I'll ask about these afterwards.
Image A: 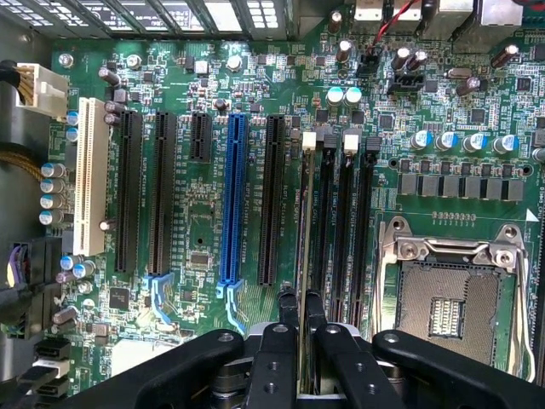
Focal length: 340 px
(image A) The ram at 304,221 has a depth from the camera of 7 in.
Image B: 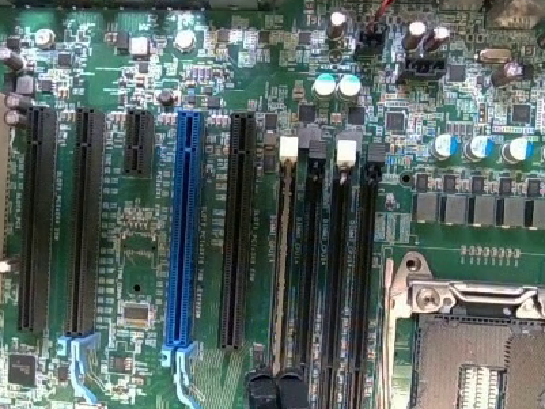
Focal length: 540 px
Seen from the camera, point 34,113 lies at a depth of 8 in.
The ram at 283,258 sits 8 in from the camera.
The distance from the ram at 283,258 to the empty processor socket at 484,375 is 3 in.
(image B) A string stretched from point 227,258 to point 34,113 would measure 4 in.
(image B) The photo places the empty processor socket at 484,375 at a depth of 8 in.
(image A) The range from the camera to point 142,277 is 7 in.
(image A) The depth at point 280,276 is 7 in.
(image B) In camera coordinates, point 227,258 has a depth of 8 in.
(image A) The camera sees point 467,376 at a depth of 3 in.
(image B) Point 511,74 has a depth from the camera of 8 in.
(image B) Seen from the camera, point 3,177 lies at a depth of 8 in.
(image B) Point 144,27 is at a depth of 8 in.
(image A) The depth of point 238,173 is 7 in.
